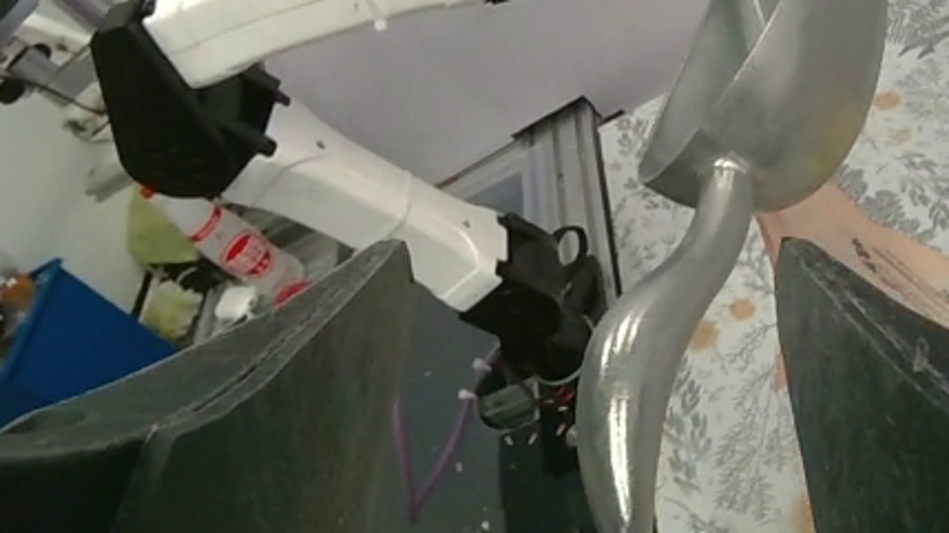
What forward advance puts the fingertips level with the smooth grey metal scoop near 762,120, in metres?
Around 0.055 metres.
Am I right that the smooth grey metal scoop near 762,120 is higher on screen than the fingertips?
Yes.
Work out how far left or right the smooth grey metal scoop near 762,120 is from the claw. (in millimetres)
Right by 39 millimetres.
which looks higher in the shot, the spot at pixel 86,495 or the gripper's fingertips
The gripper's fingertips.
